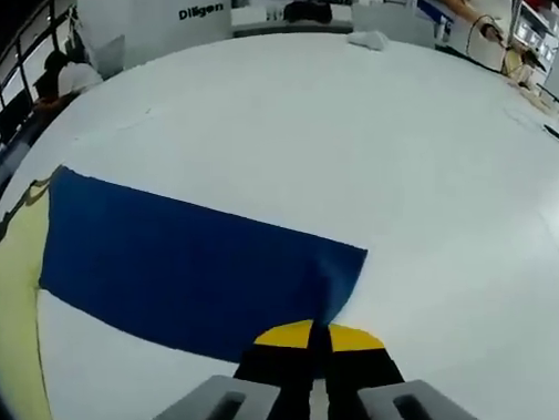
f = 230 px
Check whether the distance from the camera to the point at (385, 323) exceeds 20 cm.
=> no
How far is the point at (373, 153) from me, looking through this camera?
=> 20.9 cm, roughly.
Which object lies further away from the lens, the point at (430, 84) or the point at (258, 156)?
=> The point at (430, 84) lies farther out.
